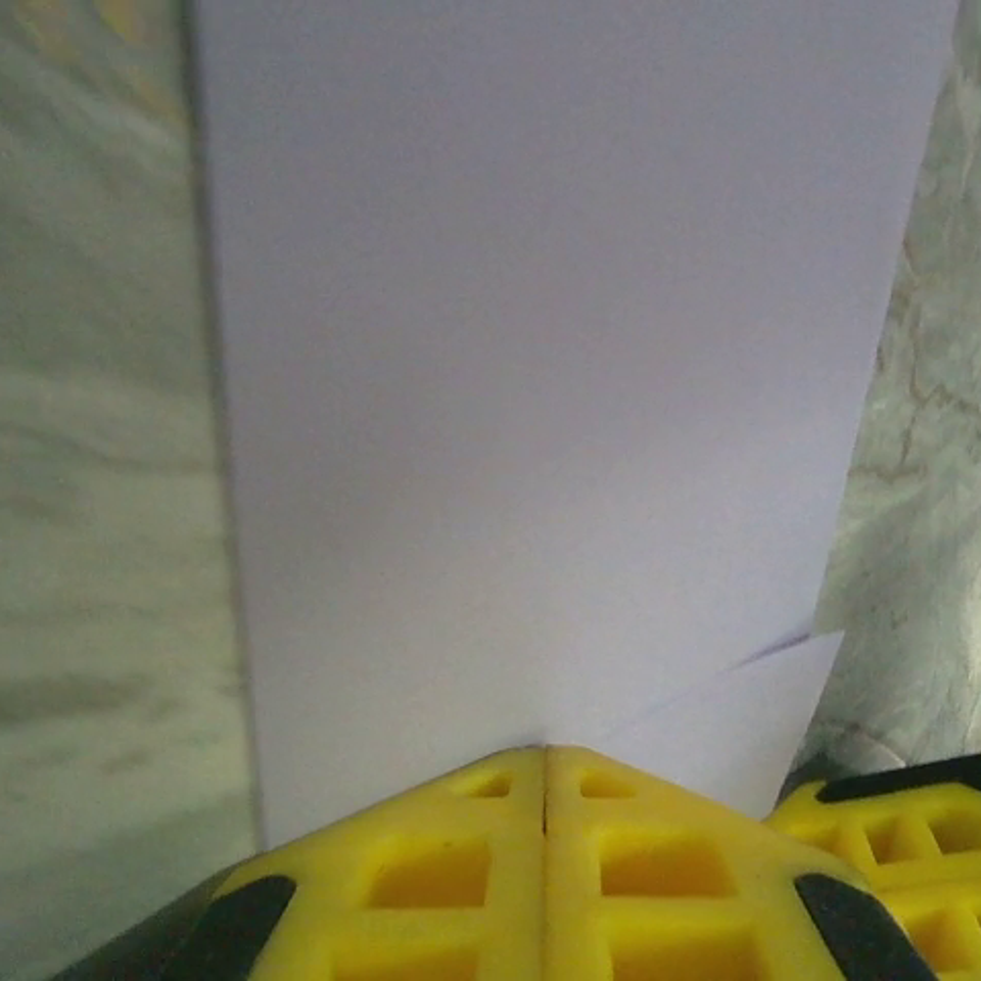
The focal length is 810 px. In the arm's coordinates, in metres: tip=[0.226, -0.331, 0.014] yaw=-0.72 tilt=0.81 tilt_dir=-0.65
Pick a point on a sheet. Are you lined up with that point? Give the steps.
Sheet: pixel (558, 368)
Going straight down, the gripper lands at: (527, 785)
Offset right in the image ≈ 0.005 m
Offset up in the image ≈ 0.049 m
Image right, in the arm's axes = (cos(yaw), sin(yaw)) = (cos(-0.72), sin(-0.72)) = (0.752, -0.659)
Image up, in the arm's axes = (-sin(yaw), cos(yaw)) = (0.659, 0.752)
Move = offset right × image right + offset up × image up = 0.005 × (0.752, -0.659) + 0.049 × (0.659, 0.752) = (0.036, 0.034) m
New position = tip + move = (0.226, -0.331) + (0.036, 0.034) = (0.262, -0.297) m
Distance to move = √(0.036² + 0.034²) = 0.050 m
Lined up (within 0.02 m)? 0.050 ≥ 0.02, so no
